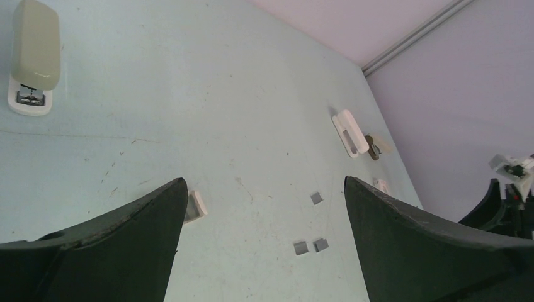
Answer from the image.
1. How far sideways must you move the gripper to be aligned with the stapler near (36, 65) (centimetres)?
It comes to 18.1 cm to the left.
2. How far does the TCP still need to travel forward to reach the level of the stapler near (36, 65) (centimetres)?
10.6 cm ahead.
